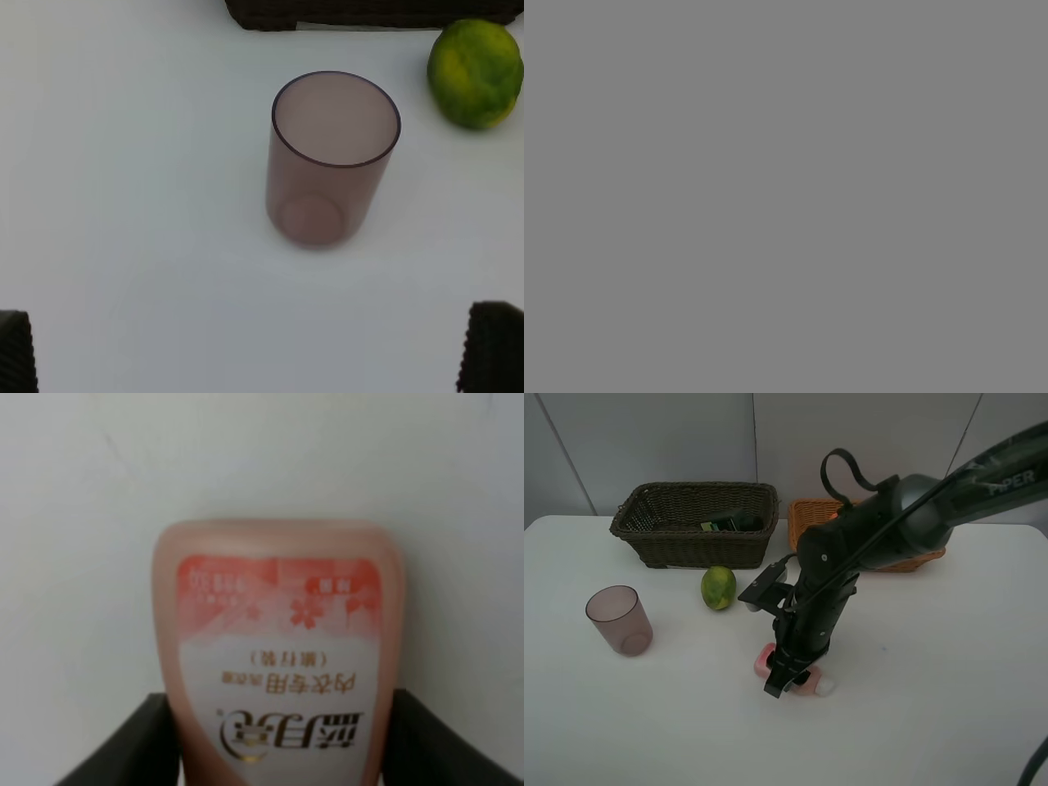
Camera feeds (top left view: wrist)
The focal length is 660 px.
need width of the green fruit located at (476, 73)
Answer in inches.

2.5

